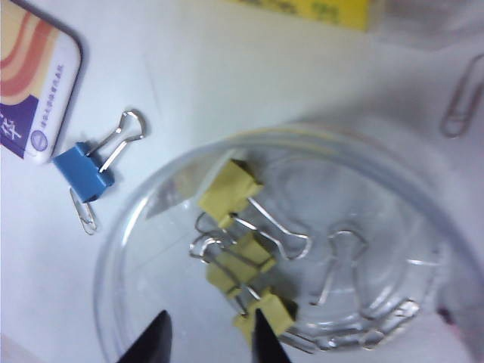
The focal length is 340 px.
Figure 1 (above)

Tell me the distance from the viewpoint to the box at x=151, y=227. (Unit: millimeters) 167 mm
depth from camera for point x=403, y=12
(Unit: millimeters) 117 mm
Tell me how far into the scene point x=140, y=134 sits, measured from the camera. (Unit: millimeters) 159 mm
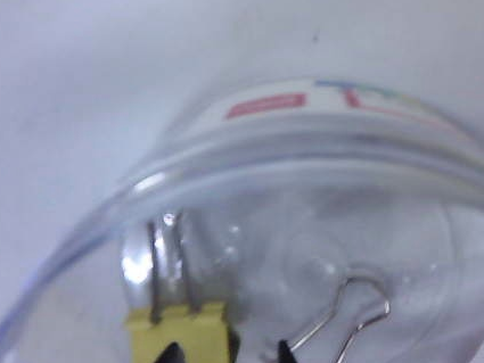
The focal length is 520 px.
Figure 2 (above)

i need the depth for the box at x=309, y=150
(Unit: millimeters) 118 mm
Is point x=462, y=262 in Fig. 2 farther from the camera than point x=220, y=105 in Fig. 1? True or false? False
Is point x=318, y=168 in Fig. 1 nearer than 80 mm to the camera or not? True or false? False
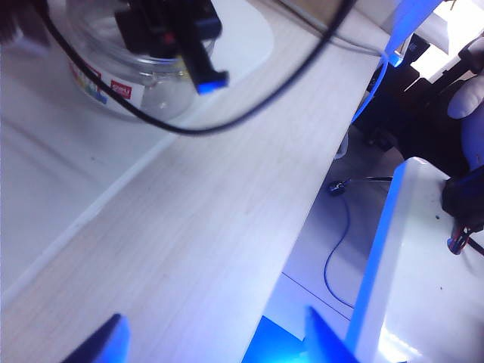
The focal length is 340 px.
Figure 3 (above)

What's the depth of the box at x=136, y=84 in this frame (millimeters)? 229 mm
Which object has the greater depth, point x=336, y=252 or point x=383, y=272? Point x=336, y=252
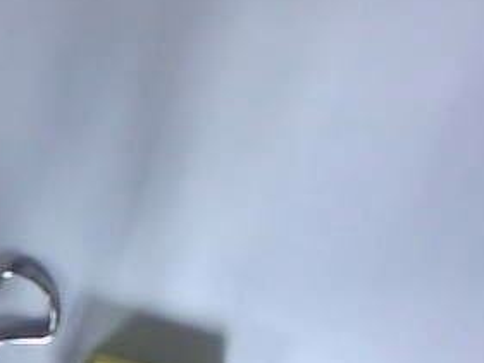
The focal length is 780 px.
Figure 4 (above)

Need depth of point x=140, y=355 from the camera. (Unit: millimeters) 134 mm
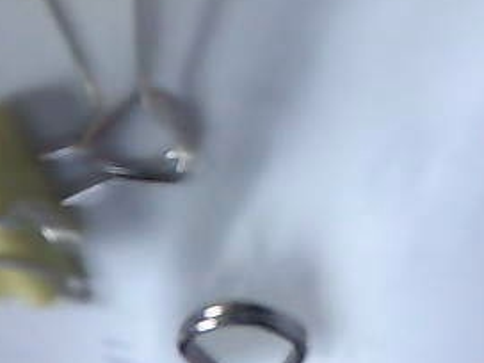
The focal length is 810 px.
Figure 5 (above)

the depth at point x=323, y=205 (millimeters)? 122 mm
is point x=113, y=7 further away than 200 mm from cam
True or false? False
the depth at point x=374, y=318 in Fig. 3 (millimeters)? 336 mm
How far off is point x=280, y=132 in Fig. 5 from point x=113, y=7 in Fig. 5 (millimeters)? 29 mm
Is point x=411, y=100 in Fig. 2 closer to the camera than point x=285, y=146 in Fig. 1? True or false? True
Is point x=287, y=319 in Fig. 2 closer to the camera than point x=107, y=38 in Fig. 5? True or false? False
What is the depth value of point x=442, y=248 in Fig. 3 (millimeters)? 401 mm
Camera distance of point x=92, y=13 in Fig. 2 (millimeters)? 120 mm
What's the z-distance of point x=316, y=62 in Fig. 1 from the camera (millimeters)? 129 mm
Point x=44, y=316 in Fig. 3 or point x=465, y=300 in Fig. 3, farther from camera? Point x=465, y=300 in Fig. 3
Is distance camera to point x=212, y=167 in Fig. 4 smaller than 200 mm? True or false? True
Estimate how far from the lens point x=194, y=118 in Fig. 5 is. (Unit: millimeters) 115 mm
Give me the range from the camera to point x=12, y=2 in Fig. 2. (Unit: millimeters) 121 mm
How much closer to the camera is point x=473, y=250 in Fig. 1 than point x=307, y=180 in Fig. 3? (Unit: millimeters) 260 mm
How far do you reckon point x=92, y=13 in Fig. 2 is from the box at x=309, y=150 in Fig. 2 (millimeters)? 59 mm
